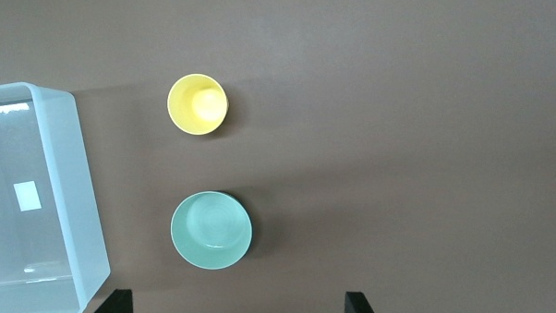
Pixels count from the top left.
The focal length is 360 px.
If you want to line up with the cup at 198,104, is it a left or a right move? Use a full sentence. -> The cup at 198,104 is positioned to the gripper's left.
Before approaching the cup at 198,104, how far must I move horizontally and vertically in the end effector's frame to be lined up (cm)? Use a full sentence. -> The in-plane displacement from the gripper axis to the cup at 198,104 amounts to 8.6 cm to the left and 11.4 cm up.
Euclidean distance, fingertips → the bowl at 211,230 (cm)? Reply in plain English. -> Straight-line range from the fingertips to the bowl at 211,230: 41.5 cm.
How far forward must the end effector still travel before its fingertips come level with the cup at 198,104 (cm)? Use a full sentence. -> Depth-wise, along the approach, the cup at 198,104 lies in front of the fingers by 37.2 cm.
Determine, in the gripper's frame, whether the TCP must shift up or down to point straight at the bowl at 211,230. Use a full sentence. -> For pointing at the bowl at 211,230, the required vertical shift in the gripper's frame is down.
